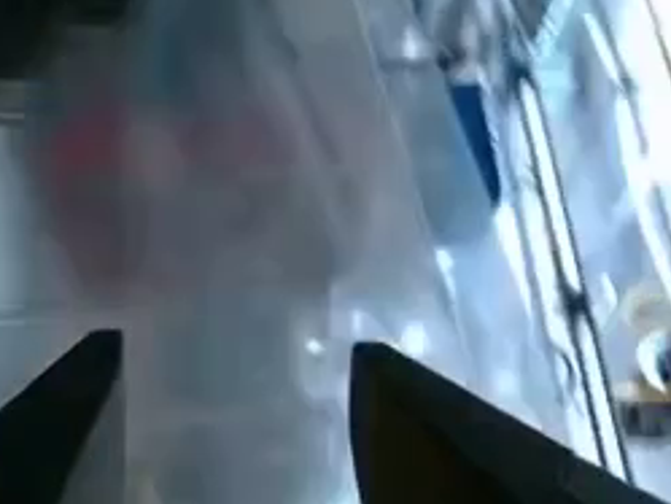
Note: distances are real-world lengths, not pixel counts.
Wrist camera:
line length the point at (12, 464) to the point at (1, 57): 136 mm
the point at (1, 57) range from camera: 179 mm
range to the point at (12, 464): 66 mm
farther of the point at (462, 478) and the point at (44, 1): the point at (44, 1)
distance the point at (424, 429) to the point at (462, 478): 7 mm
